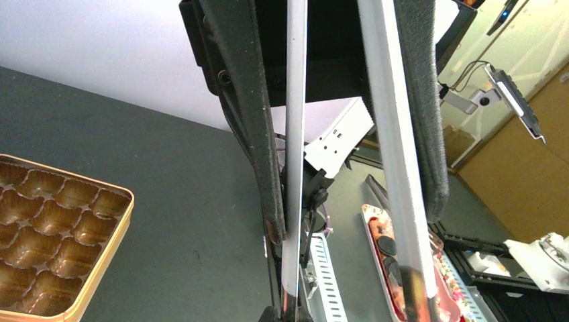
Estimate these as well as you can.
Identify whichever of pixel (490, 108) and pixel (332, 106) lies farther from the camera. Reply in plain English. Looking at pixel (490, 108) and pixel (332, 106), the one further back is pixel (490, 108).
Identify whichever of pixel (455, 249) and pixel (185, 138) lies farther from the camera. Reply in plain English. Looking at pixel (455, 249) and pixel (185, 138), the one further back is pixel (455, 249).
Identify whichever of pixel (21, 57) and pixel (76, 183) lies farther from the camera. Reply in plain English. Looking at pixel (21, 57) and pixel (76, 183), the one further back is pixel (21, 57).
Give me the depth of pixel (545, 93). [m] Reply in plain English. Pixel (545, 93) appears at a camera distance of 2.898 m.
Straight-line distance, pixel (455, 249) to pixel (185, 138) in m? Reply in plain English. From pixel (455, 249) to pixel (185, 138) it is 0.746 m.
